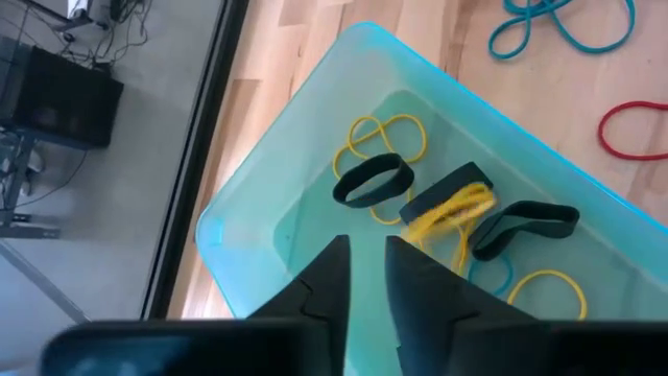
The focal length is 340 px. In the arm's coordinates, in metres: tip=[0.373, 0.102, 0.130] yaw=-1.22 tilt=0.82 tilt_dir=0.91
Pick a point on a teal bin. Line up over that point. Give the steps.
Teal bin: at (272, 219)
Where the gripper would land: (450, 274)
Offset right in the picture: about -0.139 m
Offset up in the picture: about 0.050 m
Picture right, in the arm's axes = (cos(yaw), sin(yaw)) = (cos(-1.22), sin(-1.22)) = (0.344, -0.939)
Picture up, in the arm's axes = (-sin(yaw), cos(yaw)) = (0.939, 0.344)
Move = offset right * picture right + offset up * picture up = -0.139 * (0.344, -0.939) + 0.050 * (0.939, 0.344) = (-0.001, 0.148) m
Goal = tip + move = (0.373, 0.102) + (-0.001, 0.148) = (0.372, 0.250) m
Length of the move = sqrt((-0.001)^2 + 0.148^2) = 0.148 m
Already lined up (within 0.02 m)? 0.148 >= 0.02, so no
